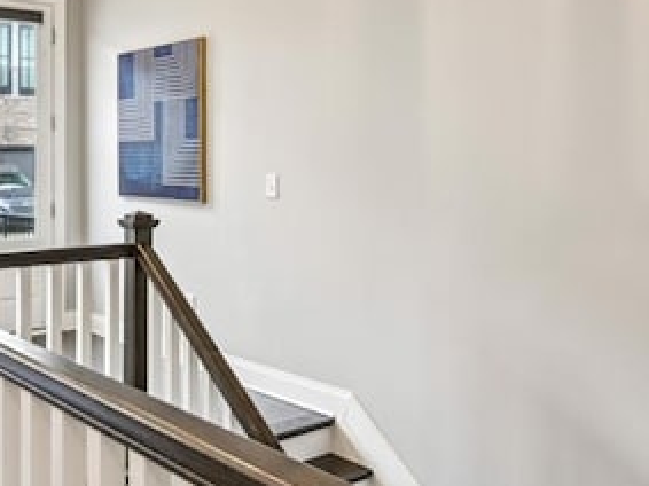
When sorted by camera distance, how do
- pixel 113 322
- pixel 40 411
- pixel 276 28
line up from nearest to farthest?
pixel 40 411 < pixel 113 322 < pixel 276 28

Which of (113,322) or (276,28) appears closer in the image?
(113,322)

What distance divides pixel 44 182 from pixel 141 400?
4.50 metres

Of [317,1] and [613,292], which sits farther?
[317,1]

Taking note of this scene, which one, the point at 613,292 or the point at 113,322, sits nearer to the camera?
the point at 613,292

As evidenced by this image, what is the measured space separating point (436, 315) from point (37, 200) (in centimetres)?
317

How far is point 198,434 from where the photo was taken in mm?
1023

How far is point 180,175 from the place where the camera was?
4.55m

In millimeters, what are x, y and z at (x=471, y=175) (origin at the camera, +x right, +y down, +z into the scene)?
(556, -266, 3106)

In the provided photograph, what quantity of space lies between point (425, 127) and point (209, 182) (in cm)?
155

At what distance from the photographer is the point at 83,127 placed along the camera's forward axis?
538 centimetres

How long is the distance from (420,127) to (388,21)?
0.48 metres

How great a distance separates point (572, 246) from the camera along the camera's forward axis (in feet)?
9.32

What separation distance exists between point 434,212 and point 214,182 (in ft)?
5.05

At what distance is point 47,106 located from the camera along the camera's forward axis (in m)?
5.23

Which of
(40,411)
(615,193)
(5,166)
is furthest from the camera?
(5,166)

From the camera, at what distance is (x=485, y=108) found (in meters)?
3.03

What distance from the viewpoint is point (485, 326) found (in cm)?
312

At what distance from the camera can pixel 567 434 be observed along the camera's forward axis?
114 inches

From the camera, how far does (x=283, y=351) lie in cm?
401

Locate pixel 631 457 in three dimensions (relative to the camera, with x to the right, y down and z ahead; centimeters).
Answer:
(97, 67, 275)

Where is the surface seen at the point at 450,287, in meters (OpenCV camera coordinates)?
(0.49, 0.16, 3.23)

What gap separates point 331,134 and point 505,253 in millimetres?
1042
